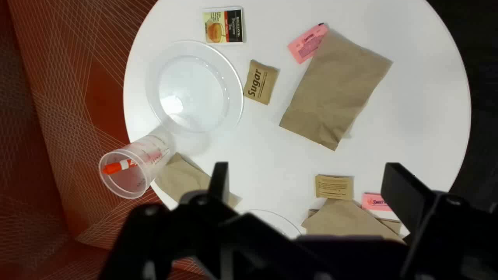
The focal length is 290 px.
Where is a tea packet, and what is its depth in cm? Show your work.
Location: (223, 25)
Opposite edges: (204, 25), (243, 25)
Size in the image = 243 - 204 = 39 px
Real size: about 6.4 cm
Distance from the camera = focal length * real size / size in the image = 290 * 6.4 / 39 = 47.6 cm
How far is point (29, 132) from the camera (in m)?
0.961
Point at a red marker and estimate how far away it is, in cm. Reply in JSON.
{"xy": [116, 166], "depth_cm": 50.3}
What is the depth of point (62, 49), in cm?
83.1
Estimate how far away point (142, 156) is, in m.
0.503
